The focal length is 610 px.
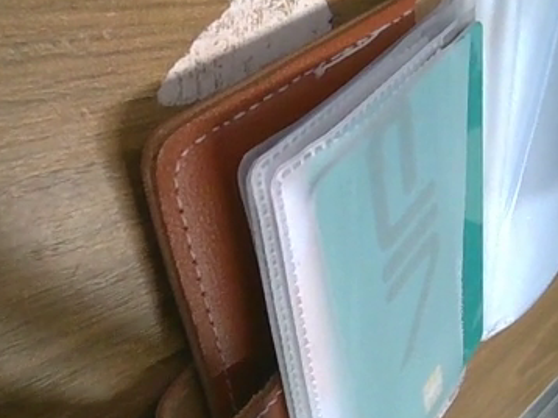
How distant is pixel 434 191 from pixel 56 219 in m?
0.067

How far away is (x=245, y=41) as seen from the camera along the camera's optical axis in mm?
86

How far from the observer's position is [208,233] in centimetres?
8.0

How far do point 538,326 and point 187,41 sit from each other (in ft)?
0.683

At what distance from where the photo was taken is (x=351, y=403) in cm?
10.6

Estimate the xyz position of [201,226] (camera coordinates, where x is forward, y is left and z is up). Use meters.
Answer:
(0.079, 0.010, -0.002)

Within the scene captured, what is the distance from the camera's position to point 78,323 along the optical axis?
3.07 inches

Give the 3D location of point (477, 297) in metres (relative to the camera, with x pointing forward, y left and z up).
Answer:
(0.146, -0.046, -0.021)

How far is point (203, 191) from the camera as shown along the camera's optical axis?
0.077 metres

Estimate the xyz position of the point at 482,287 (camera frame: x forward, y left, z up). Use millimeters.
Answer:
(147, -47, -18)

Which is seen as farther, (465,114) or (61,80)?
(465,114)

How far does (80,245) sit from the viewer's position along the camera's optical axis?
7.5 cm

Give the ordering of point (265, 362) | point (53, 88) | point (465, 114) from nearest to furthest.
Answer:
point (53, 88) < point (265, 362) < point (465, 114)

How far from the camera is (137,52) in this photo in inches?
2.89

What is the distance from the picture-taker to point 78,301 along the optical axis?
77 mm

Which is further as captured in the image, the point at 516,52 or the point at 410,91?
the point at 516,52

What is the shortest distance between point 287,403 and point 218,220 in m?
0.034

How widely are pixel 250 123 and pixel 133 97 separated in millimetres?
15

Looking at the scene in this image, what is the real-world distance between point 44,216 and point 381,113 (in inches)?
1.93

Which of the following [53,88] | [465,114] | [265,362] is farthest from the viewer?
[465,114]

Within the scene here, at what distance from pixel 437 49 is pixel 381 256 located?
0.034m

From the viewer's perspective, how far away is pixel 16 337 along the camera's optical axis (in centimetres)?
7.2
